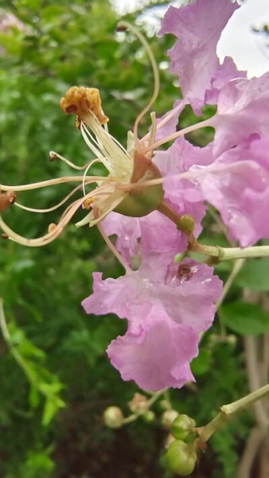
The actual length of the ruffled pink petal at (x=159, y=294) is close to 2.4cm.
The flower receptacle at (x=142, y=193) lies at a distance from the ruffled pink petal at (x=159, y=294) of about 1.9cm.
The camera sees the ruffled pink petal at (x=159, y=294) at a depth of 14.5cm.
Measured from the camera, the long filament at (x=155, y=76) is 15.0cm away.
